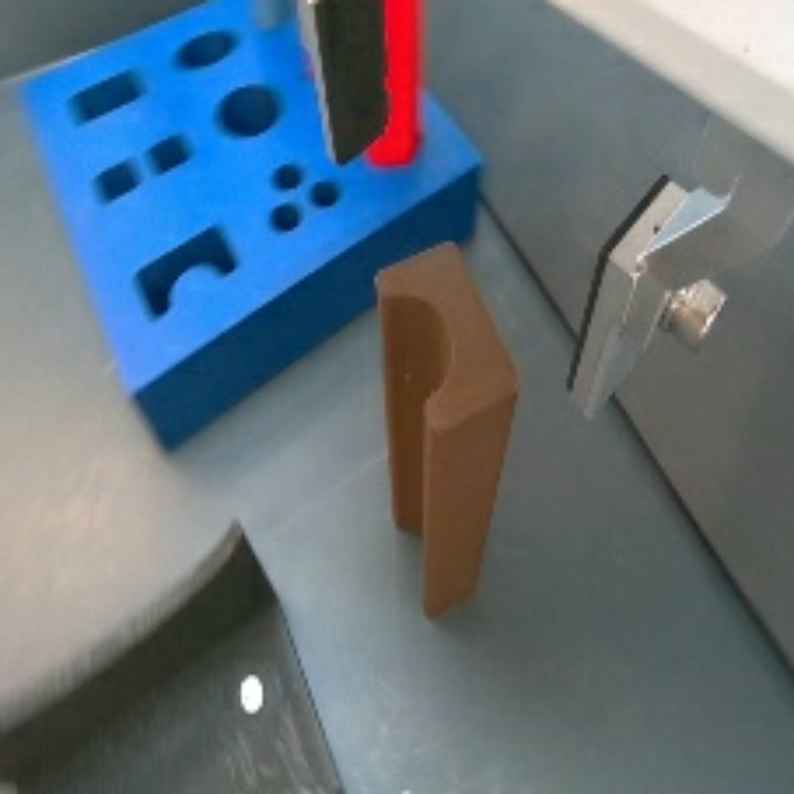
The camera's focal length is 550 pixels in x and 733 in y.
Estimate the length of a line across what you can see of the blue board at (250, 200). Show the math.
Actual size ≈ 23.1 cm
Edge pixels: (136, 37), (339, 326)
Size in pixels = √((339 − 136)² + (326 − 37)²) = 353 px
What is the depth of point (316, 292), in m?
0.317
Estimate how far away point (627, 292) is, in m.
0.106
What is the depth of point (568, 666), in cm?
26.7
